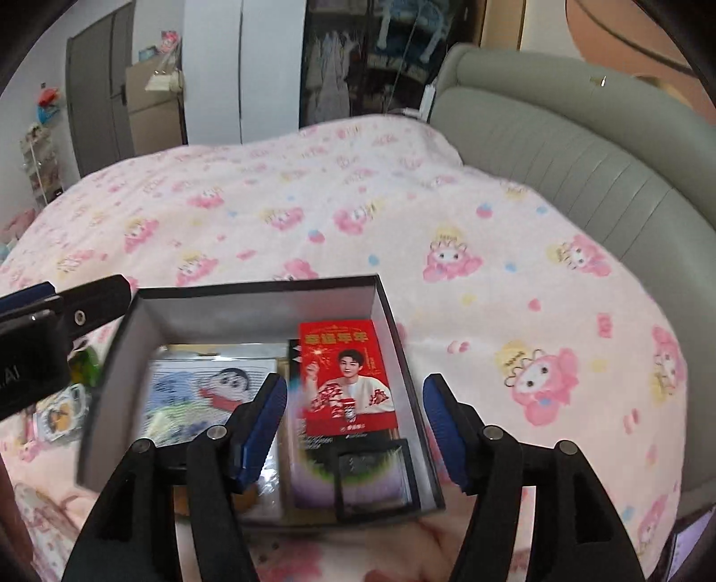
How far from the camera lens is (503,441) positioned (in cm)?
6.8

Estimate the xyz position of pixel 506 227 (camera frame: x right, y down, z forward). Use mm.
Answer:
(236, -121, 371)

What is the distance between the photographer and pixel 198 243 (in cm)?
47.8

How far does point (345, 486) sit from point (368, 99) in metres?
1.965

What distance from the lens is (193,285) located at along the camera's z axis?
411 mm

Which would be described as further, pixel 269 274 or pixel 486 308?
pixel 269 274

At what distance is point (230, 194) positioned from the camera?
56.1 cm

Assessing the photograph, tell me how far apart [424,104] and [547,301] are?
3.622 feet

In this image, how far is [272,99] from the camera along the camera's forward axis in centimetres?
132.2

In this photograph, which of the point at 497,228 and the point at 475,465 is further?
the point at 497,228

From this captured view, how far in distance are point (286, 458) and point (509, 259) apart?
367 millimetres

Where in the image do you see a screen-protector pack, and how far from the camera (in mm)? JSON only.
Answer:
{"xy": [353, 479], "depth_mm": 223}

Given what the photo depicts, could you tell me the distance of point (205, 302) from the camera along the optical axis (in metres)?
0.306

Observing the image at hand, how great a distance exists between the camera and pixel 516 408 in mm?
222

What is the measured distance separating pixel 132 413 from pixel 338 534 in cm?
26.1

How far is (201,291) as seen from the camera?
0.968 ft

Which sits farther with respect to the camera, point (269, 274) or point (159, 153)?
point (159, 153)

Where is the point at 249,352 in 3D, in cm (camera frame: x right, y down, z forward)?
(-12.6, 5.6, 31.1)
